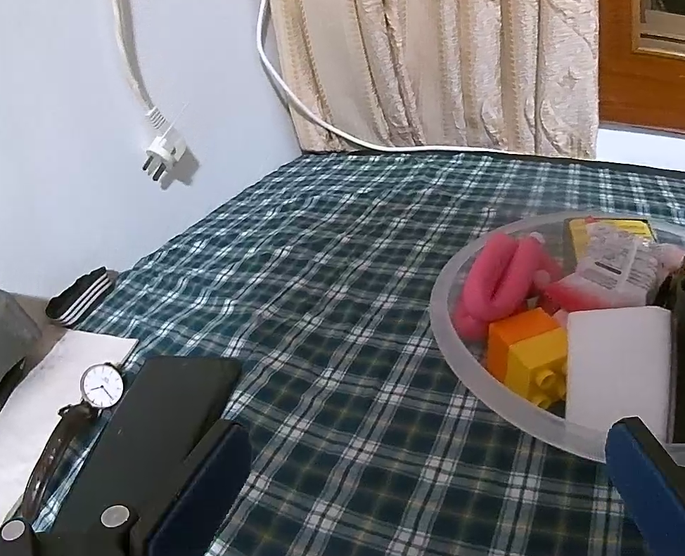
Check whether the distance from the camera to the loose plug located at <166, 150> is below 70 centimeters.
yes
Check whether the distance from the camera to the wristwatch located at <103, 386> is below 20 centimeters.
no
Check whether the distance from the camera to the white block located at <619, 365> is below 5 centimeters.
no
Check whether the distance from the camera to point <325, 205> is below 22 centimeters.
no
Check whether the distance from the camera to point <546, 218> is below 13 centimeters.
no
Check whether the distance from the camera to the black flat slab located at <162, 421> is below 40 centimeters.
yes
